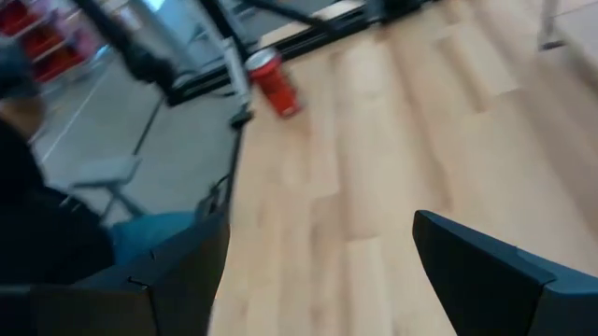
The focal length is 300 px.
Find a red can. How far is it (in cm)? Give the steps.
Pixel: (268, 75)
Edges: (257, 51), (290, 115)
Apparent size = sqrt((290 - 257)**2 + (115 - 51)**2) = 72 px
Physical size ~ 13.1 cm
Distance from the camera = focal length * physical size / apparent size = 300 * 13.1 / 72 = 54.6 cm
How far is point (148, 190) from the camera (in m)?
2.114
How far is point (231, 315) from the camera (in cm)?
40.4
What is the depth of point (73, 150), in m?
3.122
